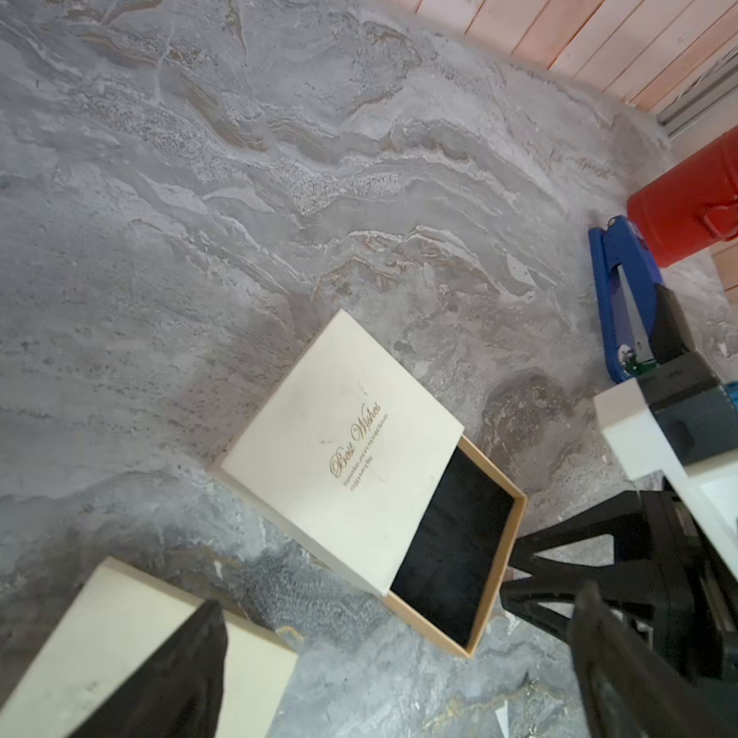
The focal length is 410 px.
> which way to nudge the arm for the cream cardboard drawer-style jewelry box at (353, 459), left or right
left
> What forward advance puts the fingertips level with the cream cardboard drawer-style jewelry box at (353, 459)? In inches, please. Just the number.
3.7
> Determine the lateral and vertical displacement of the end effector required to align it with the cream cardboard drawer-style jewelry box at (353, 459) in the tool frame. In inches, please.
left by 0.8 and down by 1.2
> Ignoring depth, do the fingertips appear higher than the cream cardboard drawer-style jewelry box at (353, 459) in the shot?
no
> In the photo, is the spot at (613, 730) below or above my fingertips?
below
